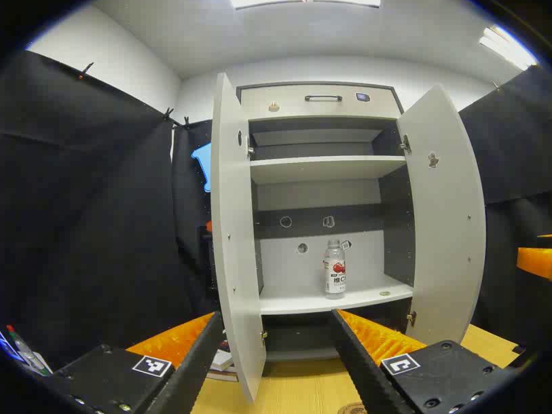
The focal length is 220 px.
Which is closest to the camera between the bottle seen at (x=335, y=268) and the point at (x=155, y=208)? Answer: the bottle seen at (x=335, y=268)
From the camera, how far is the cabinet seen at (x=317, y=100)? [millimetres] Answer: approximately 554 millimetres
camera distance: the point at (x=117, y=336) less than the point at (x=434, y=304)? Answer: no
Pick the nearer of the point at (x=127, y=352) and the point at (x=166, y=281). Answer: the point at (x=127, y=352)
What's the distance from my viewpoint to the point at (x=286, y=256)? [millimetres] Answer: approximately 789 millimetres
